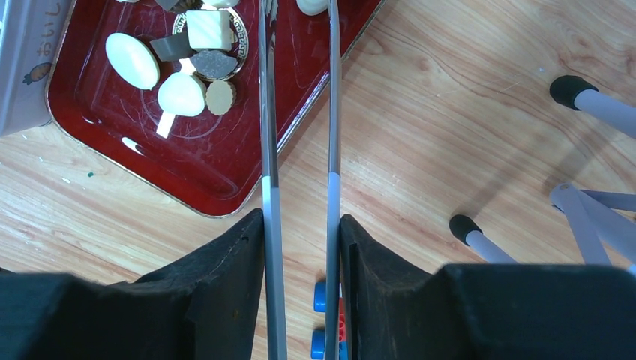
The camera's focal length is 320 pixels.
What is the depth value of the spot at <255, 285>? Tell me briefly.

Close to 12 centimeters.

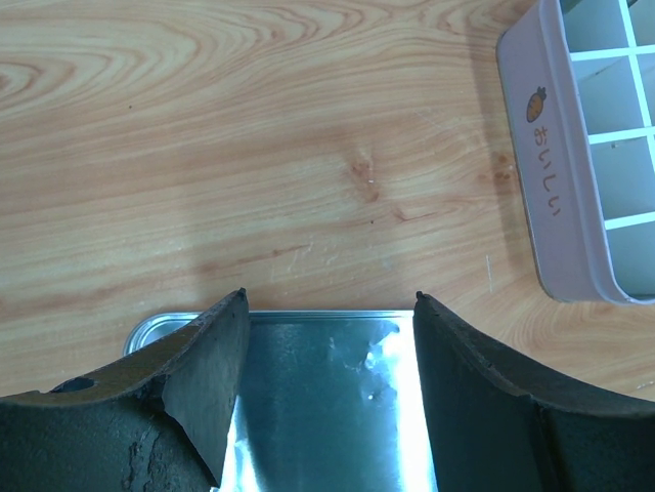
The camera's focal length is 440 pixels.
What is the depth value of the spot at <398, 54>? Tell me briefly.

Close to 27 centimeters.

